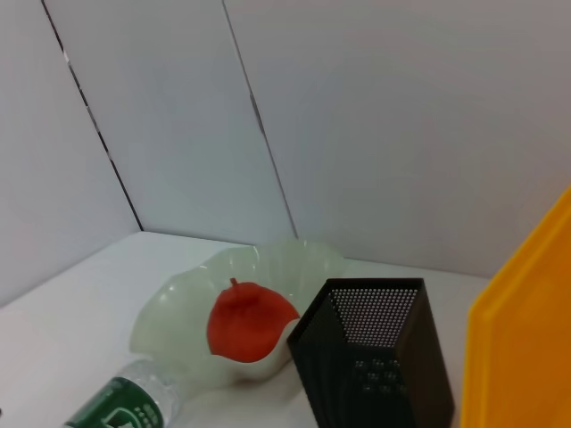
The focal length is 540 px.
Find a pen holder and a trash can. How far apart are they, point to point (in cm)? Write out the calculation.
Pen holder: pixel (375, 356), depth ≈ 31.1 cm
Trash can: pixel (527, 339), depth ≈ 32.1 cm
Offset in the image plane ≈ 9.1 cm
Depth offset = 32.1 − 31.1 = 1.0 cm
Distance = √(offset in the image plane² + depth offset²) = √(9.1² + 1.0²) = 9.2 cm
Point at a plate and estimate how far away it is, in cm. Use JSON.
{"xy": [178, 312], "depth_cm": 57.0}
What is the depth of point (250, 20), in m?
0.572
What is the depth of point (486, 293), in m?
0.302
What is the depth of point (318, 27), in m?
0.518
